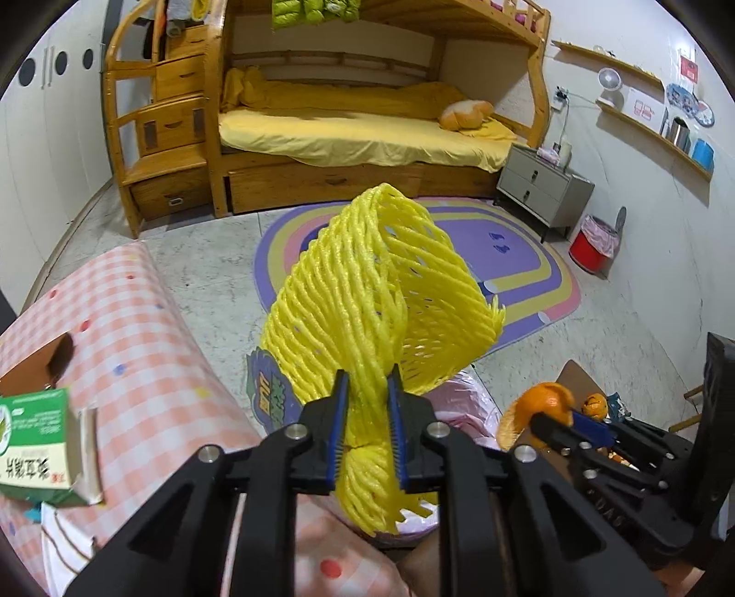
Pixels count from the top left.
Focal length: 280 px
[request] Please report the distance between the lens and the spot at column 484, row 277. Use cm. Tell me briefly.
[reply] It's roughly 103.1 cm from the lens.
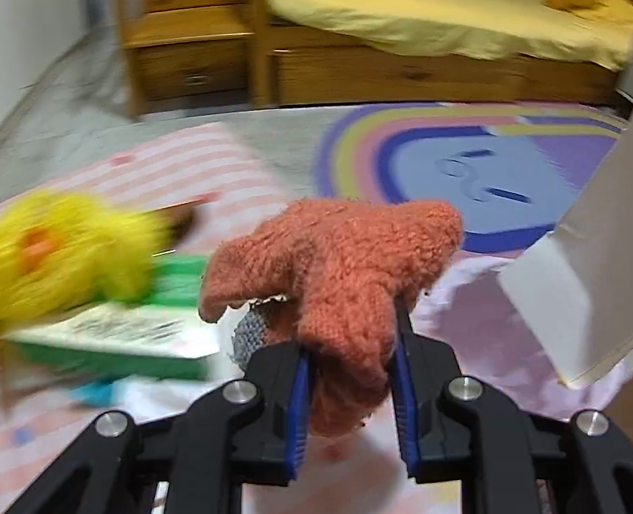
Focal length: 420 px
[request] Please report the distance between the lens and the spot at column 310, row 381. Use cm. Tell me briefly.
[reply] It's roughly 9.3 cm from the lens.
